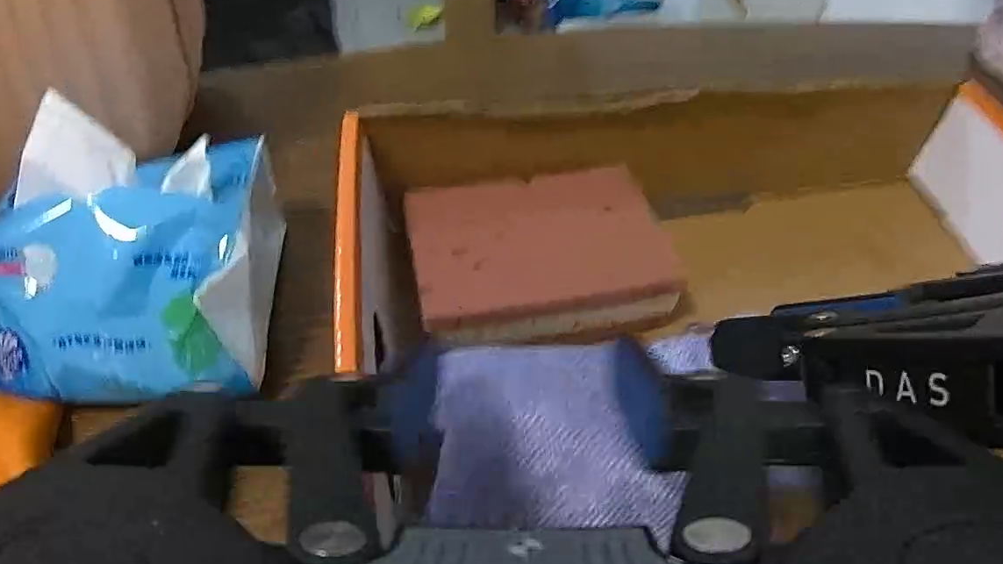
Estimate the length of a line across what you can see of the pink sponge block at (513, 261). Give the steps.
Physical size ≈ 10.0 cm
Edge pixels: (416, 273), (671, 242)
Apparent size = √((671 - 416)² + (273 - 242)²) = 257 px
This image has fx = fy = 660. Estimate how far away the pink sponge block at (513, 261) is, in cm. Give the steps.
Distance = focal length · physical size / apparent size = 660 · 10.0 / 257 = 25.7 cm
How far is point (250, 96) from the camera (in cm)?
38.8
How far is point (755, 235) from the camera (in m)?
0.306
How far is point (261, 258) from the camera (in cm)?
24.2
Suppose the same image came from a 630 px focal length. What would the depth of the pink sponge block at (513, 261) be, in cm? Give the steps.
Distance = focal length · physical size / apparent size = 630 · 10.0 / 257 = 24.5 cm
